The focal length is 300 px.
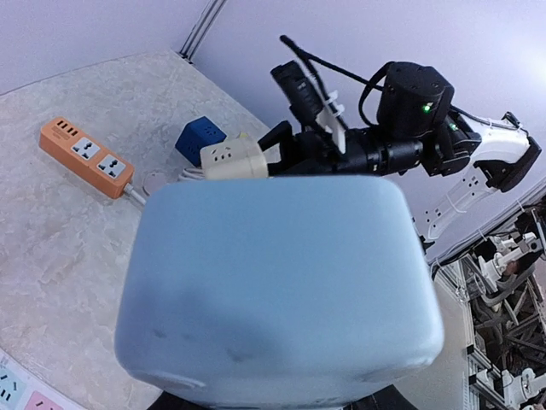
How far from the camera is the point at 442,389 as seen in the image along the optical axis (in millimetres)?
565

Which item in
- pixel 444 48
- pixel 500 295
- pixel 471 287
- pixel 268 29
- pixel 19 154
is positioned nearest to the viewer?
pixel 19 154

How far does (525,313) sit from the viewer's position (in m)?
2.59

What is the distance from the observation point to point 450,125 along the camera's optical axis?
0.978ft

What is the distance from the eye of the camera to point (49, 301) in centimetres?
25.8

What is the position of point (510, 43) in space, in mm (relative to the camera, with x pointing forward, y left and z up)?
(502, -581, 396)

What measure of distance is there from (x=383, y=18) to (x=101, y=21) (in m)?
0.62

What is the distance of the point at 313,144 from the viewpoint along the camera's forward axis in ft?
0.94

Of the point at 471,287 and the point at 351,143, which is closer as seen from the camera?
the point at 351,143

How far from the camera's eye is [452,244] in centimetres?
82.3

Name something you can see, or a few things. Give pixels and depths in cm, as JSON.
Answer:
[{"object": "orange power strip", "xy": [85, 158], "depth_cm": 35.7}, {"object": "beige cube plug", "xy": [235, 158], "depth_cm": 27.3}]

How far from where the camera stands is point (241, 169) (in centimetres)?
26.9

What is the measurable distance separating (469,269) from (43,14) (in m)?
1.71

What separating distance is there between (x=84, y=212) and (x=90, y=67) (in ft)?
1.17

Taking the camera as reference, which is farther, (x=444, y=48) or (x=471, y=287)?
(x=471, y=287)

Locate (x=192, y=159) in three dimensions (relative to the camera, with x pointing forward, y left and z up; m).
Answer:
(0.522, 0.145, 0.083)

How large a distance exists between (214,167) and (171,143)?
298mm

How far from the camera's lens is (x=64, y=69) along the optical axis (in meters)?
0.44
